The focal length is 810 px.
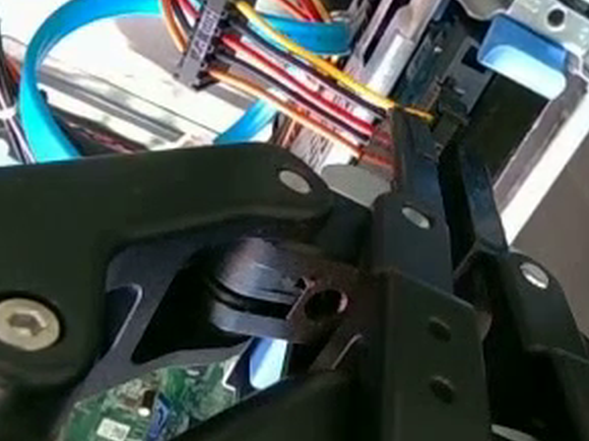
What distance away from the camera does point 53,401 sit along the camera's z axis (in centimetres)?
7.0

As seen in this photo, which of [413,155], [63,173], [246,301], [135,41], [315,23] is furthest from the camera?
[135,41]

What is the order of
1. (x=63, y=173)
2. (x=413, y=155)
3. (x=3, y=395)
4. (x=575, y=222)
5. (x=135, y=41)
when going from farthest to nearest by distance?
(x=135, y=41) → (x=575, y=222) → (x=413, y=155) → (x=63, y=173) → (x=3, y=395)

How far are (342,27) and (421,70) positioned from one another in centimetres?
4.9

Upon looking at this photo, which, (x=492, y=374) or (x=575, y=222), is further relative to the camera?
(x=575, y=222)

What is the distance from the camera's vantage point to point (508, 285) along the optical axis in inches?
4.56

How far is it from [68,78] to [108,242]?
0.254 meters

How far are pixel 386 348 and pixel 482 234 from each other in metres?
0.049

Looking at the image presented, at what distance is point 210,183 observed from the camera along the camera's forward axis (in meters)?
0.102

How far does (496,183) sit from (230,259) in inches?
3.22

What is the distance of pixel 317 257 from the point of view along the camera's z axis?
10.9 centimetres

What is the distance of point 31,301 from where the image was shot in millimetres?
74

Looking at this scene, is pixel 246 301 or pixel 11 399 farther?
pixel 246 301

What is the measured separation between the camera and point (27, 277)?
0.076 metres

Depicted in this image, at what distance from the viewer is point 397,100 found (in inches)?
6.51

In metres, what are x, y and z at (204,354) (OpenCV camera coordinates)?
(-0.012, 0.019, 0.114)

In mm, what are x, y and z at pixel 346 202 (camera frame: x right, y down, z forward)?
(8, -3, 120)

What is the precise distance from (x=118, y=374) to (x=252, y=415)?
0.095 feet

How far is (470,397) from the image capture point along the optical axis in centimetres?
8.3

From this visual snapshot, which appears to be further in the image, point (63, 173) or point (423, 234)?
point (423, 234)

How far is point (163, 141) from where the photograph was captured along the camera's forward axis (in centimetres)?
33.5

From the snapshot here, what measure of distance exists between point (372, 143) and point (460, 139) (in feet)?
0.062

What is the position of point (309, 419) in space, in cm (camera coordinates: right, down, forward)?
(0.2, 2.0, 8.1)
